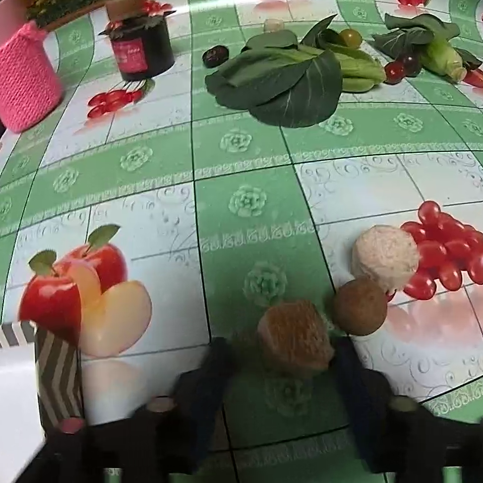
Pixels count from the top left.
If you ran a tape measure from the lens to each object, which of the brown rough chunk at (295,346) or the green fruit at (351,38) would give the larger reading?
the green fruit

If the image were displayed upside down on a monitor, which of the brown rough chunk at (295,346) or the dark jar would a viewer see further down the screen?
the dark jar

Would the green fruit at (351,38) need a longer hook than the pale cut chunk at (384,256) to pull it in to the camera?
yes

